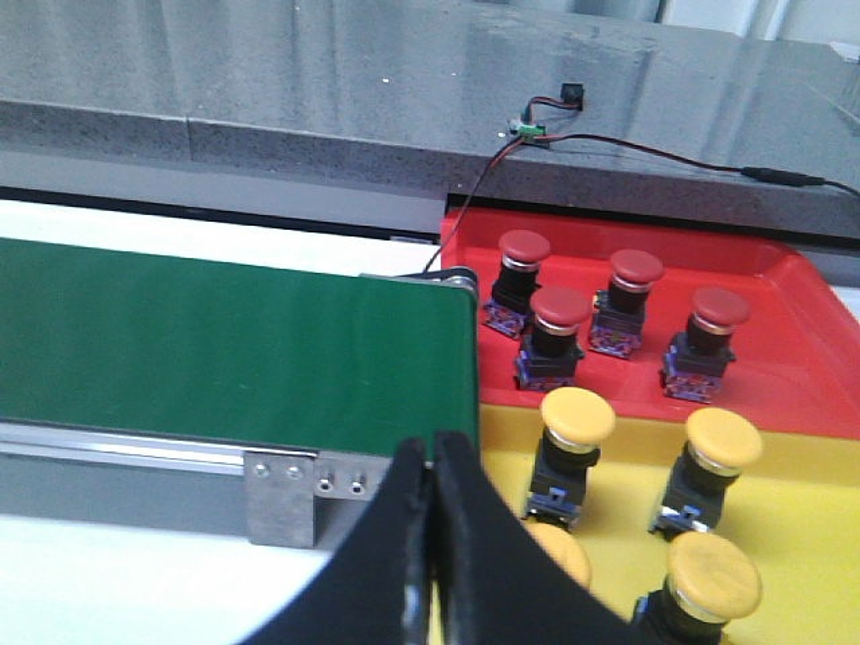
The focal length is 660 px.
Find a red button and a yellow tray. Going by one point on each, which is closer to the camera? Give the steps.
Red button: pixel (527, 247), depth ≈ 46.7 cm
Yellow tray: pixel (793, 507), depth ≈ 40.0 cm
Depths: 40.0 < 46.7
Closer to the camera: yellow tray
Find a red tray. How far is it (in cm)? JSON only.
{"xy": [793, 382], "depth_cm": 49.5}
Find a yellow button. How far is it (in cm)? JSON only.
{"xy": [720, 436], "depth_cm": 33.4}
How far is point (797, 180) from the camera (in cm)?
56.1
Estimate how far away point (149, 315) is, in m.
0.374
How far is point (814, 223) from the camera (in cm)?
57.7
